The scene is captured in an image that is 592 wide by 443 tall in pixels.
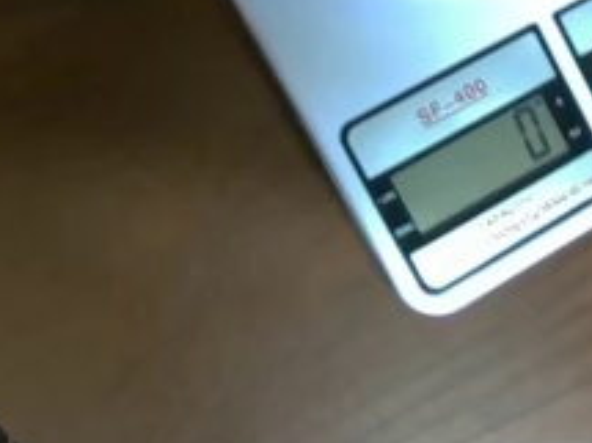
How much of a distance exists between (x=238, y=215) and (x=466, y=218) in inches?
2.67

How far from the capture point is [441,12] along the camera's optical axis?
9.99 inches

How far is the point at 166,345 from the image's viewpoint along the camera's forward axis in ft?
0.89

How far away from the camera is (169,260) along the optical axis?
27.2 centimetres

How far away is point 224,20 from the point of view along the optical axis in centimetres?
27.8

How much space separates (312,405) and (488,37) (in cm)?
11.9

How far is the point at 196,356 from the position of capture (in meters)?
0.27

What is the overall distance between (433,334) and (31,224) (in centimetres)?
12.0

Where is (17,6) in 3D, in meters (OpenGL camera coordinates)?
(-0.080, 0.063, -0.279)

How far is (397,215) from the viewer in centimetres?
25.4

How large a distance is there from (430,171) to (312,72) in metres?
0.04

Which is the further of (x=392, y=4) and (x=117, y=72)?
(x=117, y=72)

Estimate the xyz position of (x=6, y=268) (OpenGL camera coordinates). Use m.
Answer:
(-0.079, -0.013, -0.272)

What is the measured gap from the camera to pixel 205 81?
27.6 centimetres

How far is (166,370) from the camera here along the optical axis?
0.883 ft

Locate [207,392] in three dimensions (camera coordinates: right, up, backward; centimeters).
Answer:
(-2.4, -4.9, -26.9)

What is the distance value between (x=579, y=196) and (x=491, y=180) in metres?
0.03

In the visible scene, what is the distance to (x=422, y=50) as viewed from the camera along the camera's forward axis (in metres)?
0.25

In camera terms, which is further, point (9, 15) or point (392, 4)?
point (9, 15)

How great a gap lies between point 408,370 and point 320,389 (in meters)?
0.03
